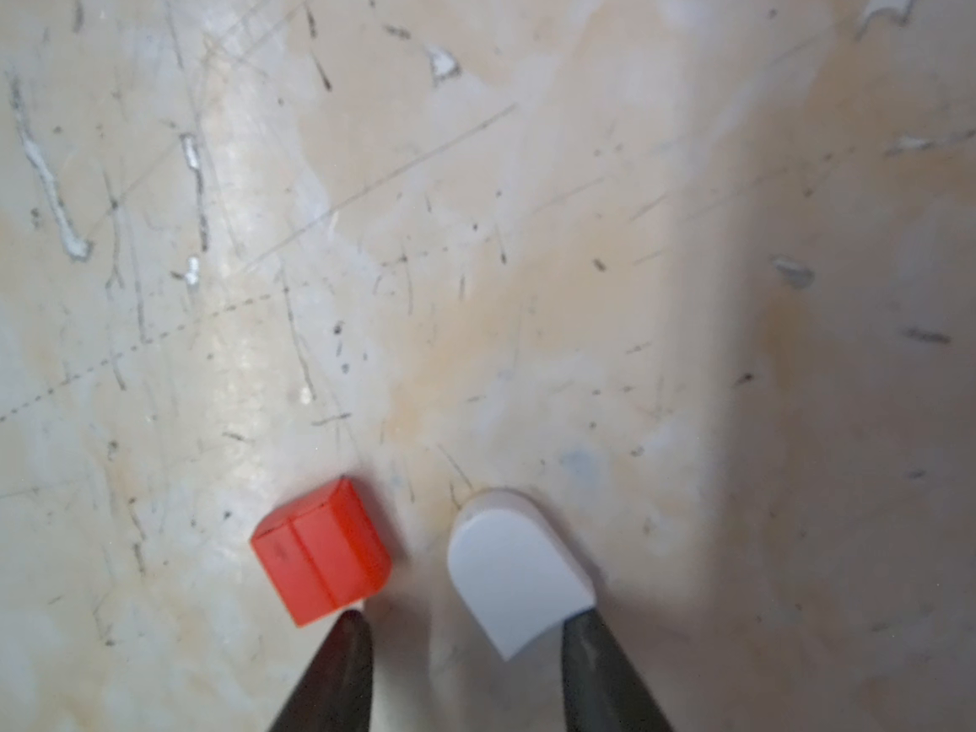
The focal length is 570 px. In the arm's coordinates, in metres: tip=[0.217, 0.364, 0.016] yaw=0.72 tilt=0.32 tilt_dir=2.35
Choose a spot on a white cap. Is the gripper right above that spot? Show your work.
White cap: at (515, 567)
Going straight down, the gripper lands at: (469, 629)
Error right in the picture ≈ 0.008 m
Error up in the picture ≈ 0.013 m
Picture right, in the arm's axes = (cos(yaw), sin(yaw)) = (cos(0.72), sin(0.72)) = (0.752, 0.659)
Picture up, in the arm's axes = (-sin(yaw), cos(yaw)) = (-0.659, 0.752)
Move = error right × picture right + error up × picture up = 0.008 × (0.752, 0.659) + 0.013 × (-0.659, 0.752) = (-0.003, 0.015) m
Target = tip + move = (0.217, 0.364) + (-0.003, 0.015) = (0.214, 0.379) m
Distance to move = √((-0.003)² + 0.015²) = 0.015 m
Lined up (within 0.02 m)? 0.015 < 0.02, so yes
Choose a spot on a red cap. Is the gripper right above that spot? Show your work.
Red cap: at (320, 551)
Going straight down, the gripper lands at: (469, 629)
Error right in the picture ≈ -0.024 m
Error up in the picture ≈ 0.017 m
Picture right, in the arm's axes = (cos(yaw), sin(yaw)) = (cos(0.72), sin(0.72)) = (0.752, 0.659)
Picture up, in the arm's axes = (-sin(yaw), cos(yaw)) = (-0.659, 0.752)
Move = error right × picture right + error up × picture up = -0.024 × (0.752, 0.659) + 0.017 × (-0.659, 0.752) = (-0.029, -0.003) m
Target = tip + move = (0.217, 0.364) + (-0.029, -0.003) = (0.188, 0.361) m
Distance to move = √((-0.029)² + (-0.003)²) = 0.029 m
Lined up (within 0.02 m)? 0.029 ≥ 0.02, so no
